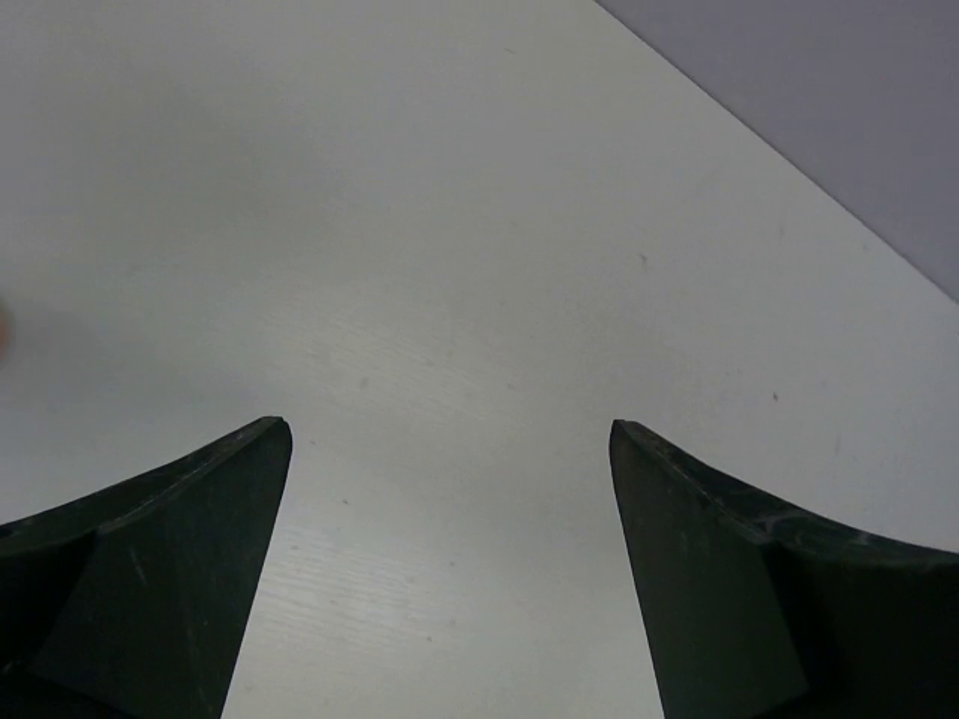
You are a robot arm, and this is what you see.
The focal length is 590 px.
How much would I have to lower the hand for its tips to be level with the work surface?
around 10.1 inches

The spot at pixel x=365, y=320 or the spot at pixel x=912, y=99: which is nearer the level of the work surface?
the spot at pixel x=365, y=320

